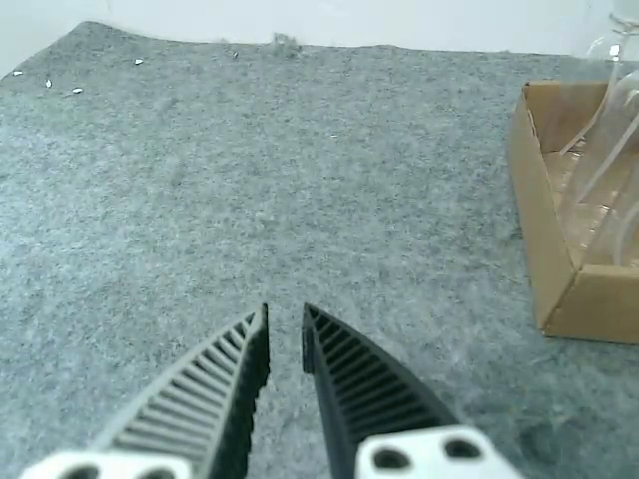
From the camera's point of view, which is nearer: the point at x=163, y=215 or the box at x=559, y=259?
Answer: the box at x=559, y=259
